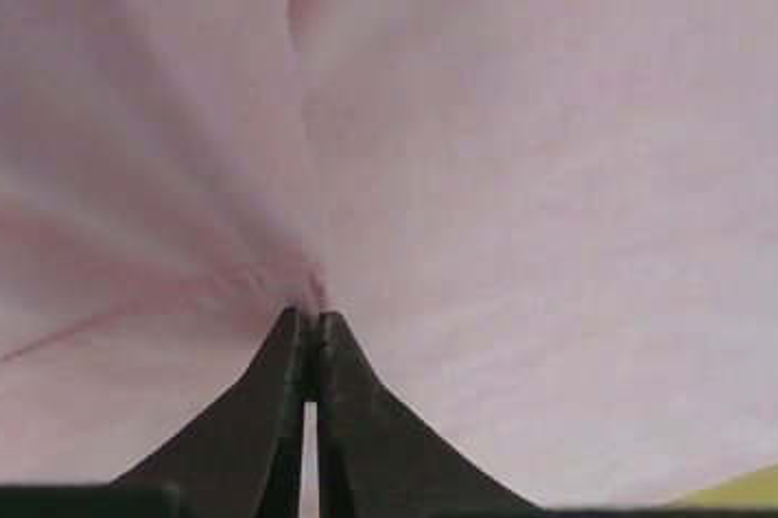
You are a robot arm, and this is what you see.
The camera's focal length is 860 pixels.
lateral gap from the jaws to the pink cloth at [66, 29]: 37mm to the left
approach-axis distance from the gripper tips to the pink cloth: 24mm
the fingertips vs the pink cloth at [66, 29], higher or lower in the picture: lower
